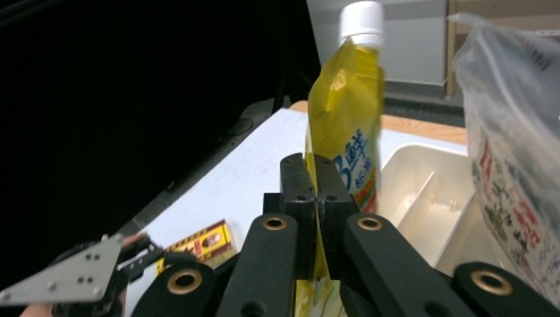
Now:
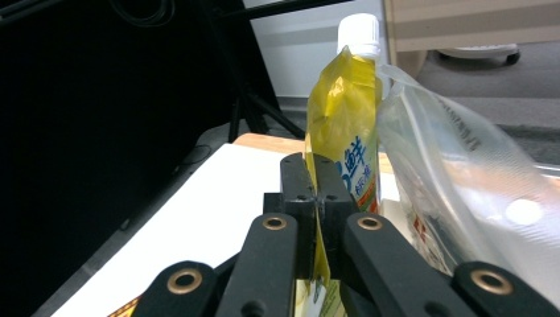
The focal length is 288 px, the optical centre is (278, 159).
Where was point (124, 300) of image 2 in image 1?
[193, 232]
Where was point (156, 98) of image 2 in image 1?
[207, 69]
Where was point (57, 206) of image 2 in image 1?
[116, 162]
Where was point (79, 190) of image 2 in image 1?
[135, 150]
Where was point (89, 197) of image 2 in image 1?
[142, 157]
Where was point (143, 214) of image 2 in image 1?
[187, 178]
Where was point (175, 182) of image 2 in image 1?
[217, 152]
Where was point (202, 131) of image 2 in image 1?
[246, 105]
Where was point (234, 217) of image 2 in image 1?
hidden
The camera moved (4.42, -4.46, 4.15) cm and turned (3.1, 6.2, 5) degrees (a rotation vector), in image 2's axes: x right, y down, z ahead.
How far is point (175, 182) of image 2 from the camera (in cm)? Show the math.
In image 1: (217, 152)
Lens distortion: small
Corrected for the turn = (217, 152) rotated by (-3.1, -6.2, -5) degrees = (184, 175)
Parallax in x = 184 - 175 = 9 px, too small to triangulate
Depth by eye ≈ 165.4 cm
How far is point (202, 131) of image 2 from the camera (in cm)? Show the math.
In image 1: (246, 105)
Lens distortion: small
Corrected for the turn = (246, 105) rotated by (-3.1, -6.2, -5) degrees = (210, 124)
Parallax in x = 210 - 202 = 8 px, too small to triangulate
Depth by eye ≈ 172.9 cm
